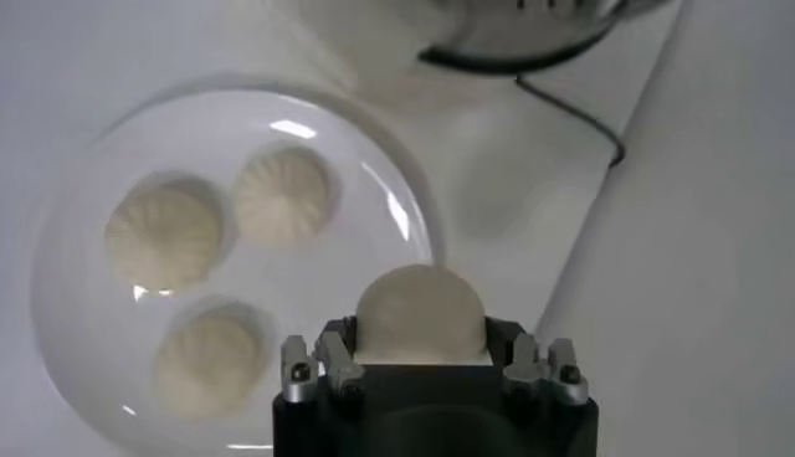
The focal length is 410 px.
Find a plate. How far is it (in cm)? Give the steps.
Position in the image: (186, 144)
Edges: (80, 414), (335, 115)
Apparent span = sqrt((335 - 80)**2 + (414 - 115)**2) = 393 px
Real span ~ 31.5 cm
Distance from the camera = focal length * real span / apparent span = 410 * 31.5 / 393 = 32.9 cm
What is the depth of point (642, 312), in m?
0.47
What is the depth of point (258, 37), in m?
0.36
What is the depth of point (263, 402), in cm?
36.0
